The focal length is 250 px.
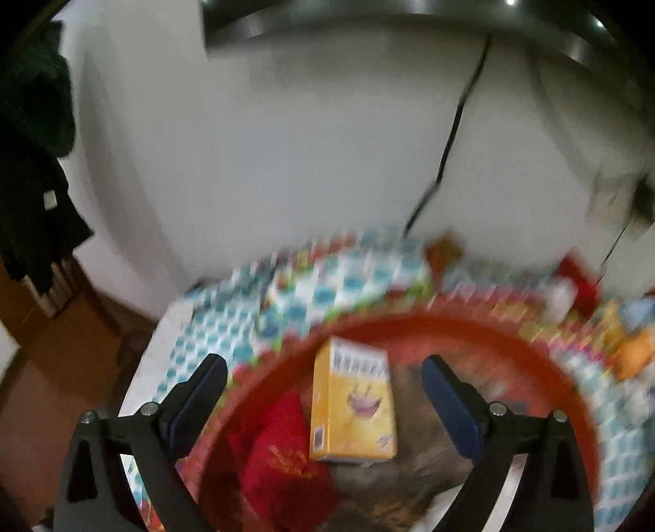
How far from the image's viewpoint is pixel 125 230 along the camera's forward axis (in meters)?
0.62

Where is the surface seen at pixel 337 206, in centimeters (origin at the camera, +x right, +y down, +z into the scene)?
(2.1, -11.3, 36.6)

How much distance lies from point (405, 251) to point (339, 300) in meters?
0.11

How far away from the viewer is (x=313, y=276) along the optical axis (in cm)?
29.1

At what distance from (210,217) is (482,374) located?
1.706ft

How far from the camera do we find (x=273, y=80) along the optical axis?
0.847 ft

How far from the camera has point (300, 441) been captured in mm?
143

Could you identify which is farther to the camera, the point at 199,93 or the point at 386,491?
the point at 199,93

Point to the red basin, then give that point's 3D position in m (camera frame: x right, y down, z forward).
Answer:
[491, 332], at (0.160, 0.047, 0.197)

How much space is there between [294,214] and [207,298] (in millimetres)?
247

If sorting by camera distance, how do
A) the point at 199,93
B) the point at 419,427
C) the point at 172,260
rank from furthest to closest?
the point at 172,260 > the point at 199,93 > the point at 419,427

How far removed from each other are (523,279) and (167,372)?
2.034 ft

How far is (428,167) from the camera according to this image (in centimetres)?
28.0

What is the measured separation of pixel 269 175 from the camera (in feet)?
1.20

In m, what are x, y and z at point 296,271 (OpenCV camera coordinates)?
(-0.034, -0.014, 0.315)

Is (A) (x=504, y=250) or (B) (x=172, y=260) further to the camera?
(B) (x=172, y=260)

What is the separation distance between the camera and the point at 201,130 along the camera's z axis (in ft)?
1.11

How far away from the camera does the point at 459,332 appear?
215 mm
